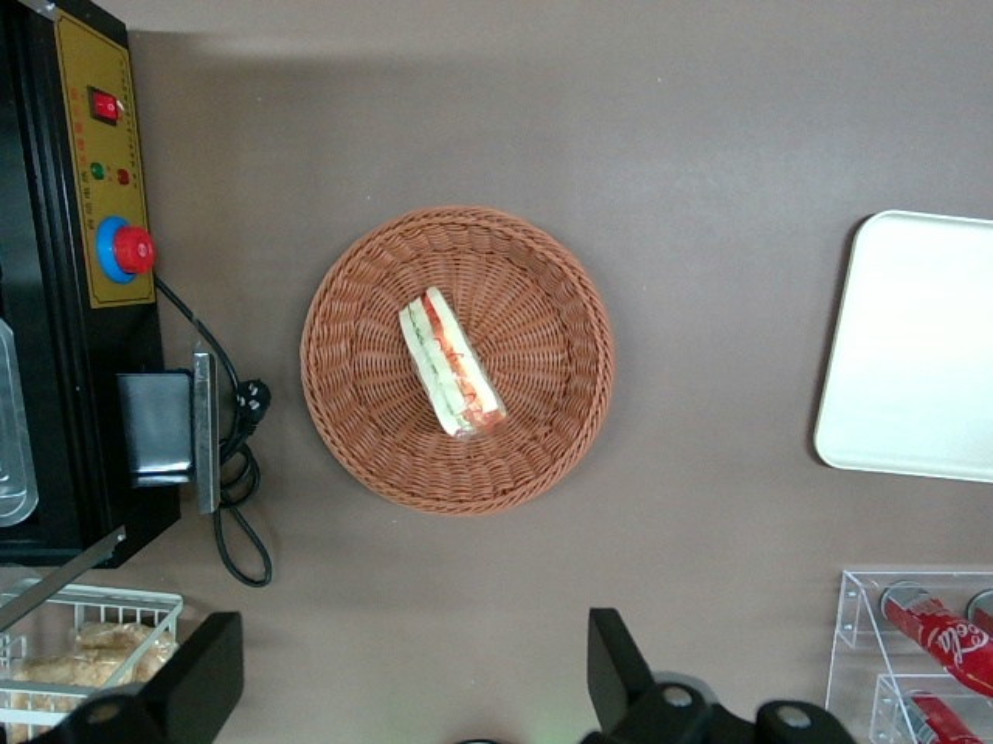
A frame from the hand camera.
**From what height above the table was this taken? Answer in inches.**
The camera is 24.0 inches above the table.

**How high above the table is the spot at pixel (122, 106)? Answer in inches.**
The spot at pixel (122, 106) is 1.9 inches above the table.

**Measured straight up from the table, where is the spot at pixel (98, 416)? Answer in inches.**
Measured up from the table, the spot at pixel (98, 416) is at 4.6 inches.

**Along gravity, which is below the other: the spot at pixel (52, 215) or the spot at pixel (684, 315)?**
The one that's lower is the spot at pixel (684, 315).

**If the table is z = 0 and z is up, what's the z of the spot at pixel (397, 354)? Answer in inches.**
Measured up from the table, the spot at pixel (397, 354) is at 0.6 inches.

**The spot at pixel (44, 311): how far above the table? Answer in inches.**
Relative to the table, the height of the spot at pixel (44, 311) is 5.9 inches.

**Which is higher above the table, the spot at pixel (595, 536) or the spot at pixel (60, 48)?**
The one that's higher is the spot at pixel (60, 48).

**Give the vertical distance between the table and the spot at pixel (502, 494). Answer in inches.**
Relative to the table, the height of the spot at pixel (502, 494) is 1.9 inches.

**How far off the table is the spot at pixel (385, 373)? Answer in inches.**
The spot at pixel (385, 373) is 0.6 inches above the table.

